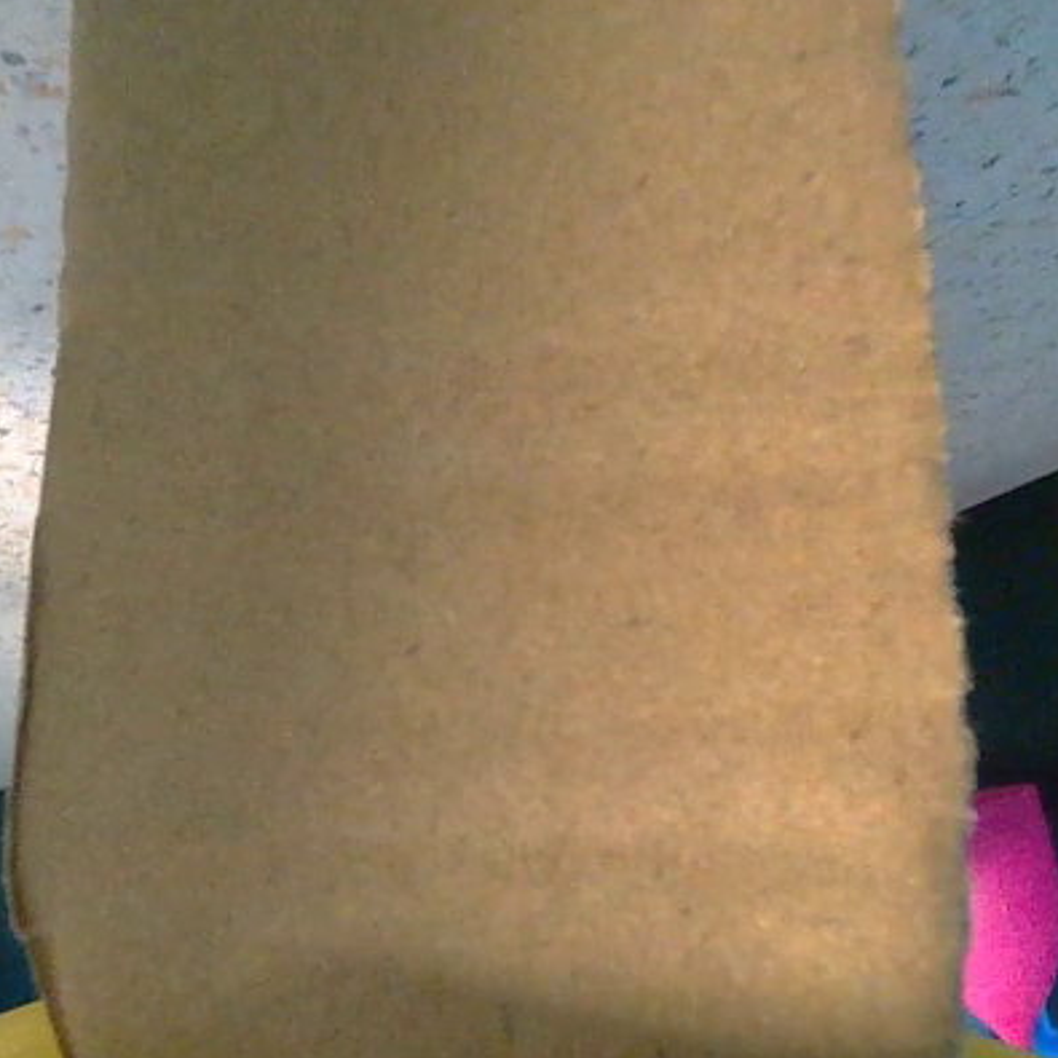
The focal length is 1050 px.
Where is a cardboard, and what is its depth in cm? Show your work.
Pixel: (496, 759)
Endpoints: (30, 630), (957, 630)
Apparent span = 957 − 30 = 927 px
Real span ≈ 5.3 cm
Depth = focal length × real span ÷ apparent span = 1050 × 5.3 ÷ 927 = 6.0 cm
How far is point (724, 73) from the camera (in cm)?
6.0
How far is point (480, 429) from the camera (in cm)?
6.1
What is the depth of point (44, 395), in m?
0.18
